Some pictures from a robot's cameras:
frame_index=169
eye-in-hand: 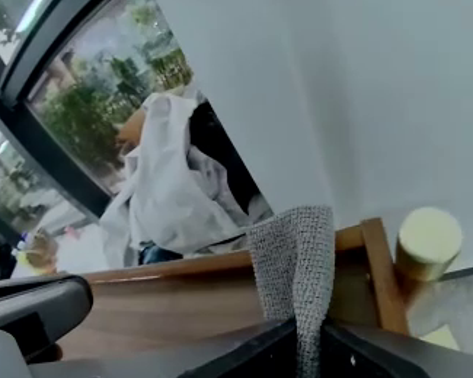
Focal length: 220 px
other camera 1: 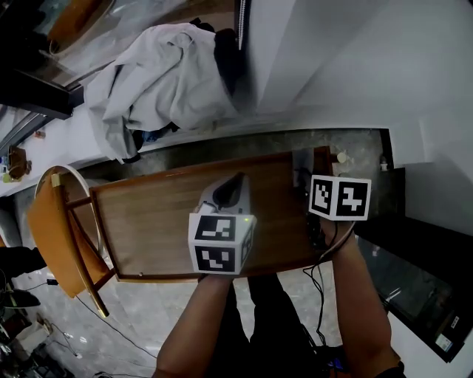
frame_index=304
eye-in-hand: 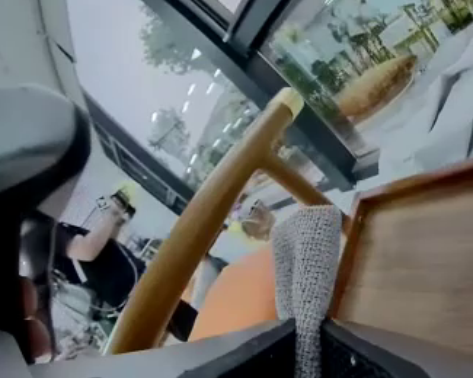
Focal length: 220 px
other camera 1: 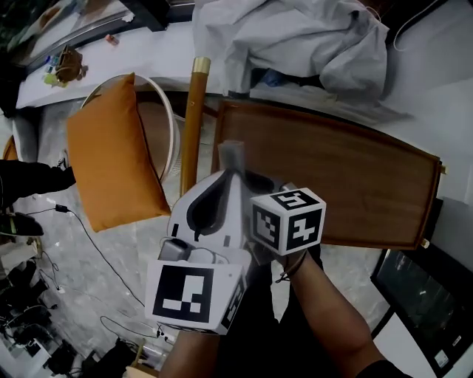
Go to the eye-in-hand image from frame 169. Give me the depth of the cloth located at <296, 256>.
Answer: Judging by eye, the cloth located at <296, 256> is 4.3 in from the camera.
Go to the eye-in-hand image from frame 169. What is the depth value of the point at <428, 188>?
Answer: From the lens, the point at <428, 188> is about 10.1 in away.
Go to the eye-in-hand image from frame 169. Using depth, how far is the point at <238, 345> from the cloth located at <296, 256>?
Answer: Going straight from the point at <238, 345> to the cloth located at <296, 256> covers 2.1 in.
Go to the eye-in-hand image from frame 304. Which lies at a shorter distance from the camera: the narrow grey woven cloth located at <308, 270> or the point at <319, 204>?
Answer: Between the narrow grey woven cloth located at <308, 270> and the point at <319, 204>, the one that comes first in depth is the narrow grey woven cloth located at <308, 270>.
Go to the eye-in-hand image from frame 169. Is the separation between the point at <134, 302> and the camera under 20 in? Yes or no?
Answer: yes
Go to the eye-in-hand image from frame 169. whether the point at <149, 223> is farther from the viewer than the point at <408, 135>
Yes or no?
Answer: yes
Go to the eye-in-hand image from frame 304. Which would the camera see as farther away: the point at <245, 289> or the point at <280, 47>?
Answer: Of the point at <245, 289> and the point at <280, 47>, the one sitting further away is the point at <280, 47>.
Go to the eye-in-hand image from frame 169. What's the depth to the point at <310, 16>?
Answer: The distance from the camera to the point at <310, 16> is 6.3 in.
